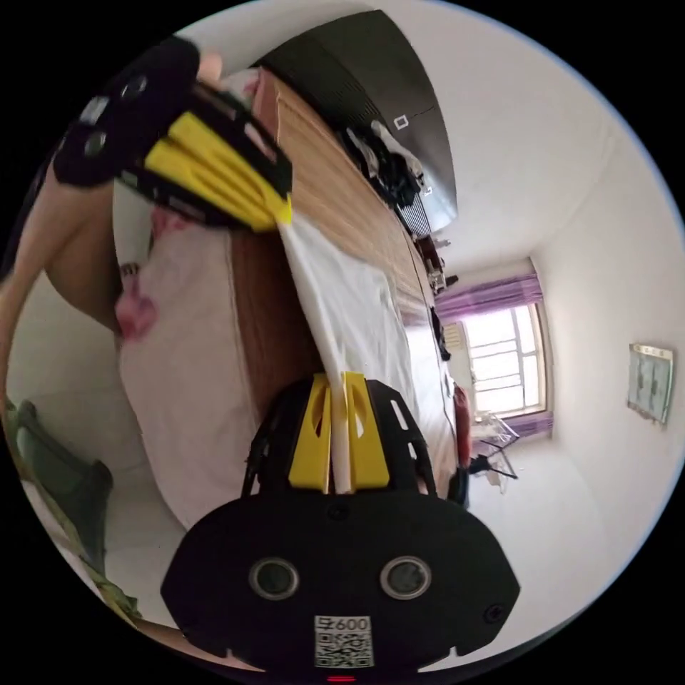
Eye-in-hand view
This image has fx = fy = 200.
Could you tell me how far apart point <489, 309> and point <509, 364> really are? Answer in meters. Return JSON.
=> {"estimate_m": 1.39}
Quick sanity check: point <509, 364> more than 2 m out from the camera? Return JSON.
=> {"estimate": true}
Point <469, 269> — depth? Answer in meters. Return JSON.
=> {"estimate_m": 3.67}
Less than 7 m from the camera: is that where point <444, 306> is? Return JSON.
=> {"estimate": true}
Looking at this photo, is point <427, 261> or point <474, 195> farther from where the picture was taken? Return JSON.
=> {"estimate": "point <427, 261>"}
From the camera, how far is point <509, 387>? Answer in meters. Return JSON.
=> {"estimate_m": 3.70}
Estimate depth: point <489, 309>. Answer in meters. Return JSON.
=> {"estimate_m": 3.56}
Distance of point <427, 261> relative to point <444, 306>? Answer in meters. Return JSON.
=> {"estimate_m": 2.09}
